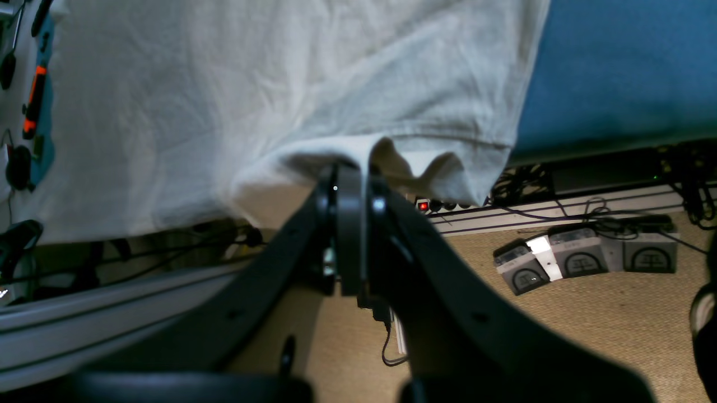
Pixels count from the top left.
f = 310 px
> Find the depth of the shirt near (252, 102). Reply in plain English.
I'd estimate 265 millimetres.
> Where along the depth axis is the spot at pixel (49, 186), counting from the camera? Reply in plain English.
Looks like 517 millimetres.
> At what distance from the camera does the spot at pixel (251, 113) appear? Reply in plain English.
Roughly 267 millimetres.
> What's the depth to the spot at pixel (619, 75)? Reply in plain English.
About 144 millimetres from the camera.
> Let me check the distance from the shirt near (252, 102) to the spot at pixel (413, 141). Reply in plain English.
Straight line: 164 millimetres.
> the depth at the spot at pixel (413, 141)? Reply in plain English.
170 millimetres from the camera.
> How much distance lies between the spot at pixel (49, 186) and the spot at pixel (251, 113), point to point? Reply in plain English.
Best guess: 505 millimetres.
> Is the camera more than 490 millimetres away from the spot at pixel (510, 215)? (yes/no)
yes
